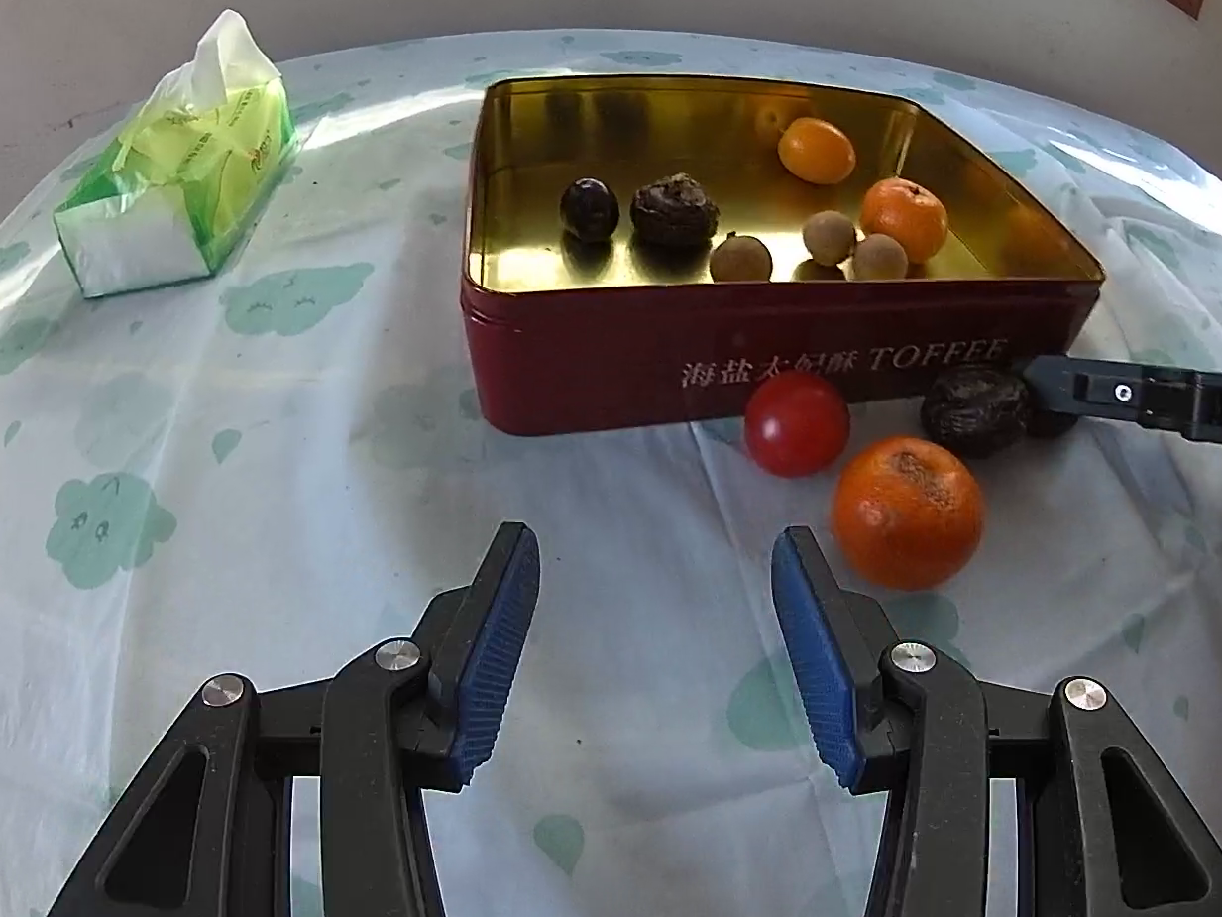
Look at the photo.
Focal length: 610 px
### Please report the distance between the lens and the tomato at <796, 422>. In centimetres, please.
approx. 16.2cm

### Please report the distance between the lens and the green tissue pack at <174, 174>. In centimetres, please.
approx. 19.6cm

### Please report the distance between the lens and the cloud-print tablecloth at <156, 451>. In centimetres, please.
approx. 15.7cm

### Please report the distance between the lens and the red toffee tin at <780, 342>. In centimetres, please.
approx. 17.1cm

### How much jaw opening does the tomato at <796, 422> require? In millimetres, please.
approx. 30mm

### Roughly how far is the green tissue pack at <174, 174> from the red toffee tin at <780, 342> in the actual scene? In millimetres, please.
approx. 260mm

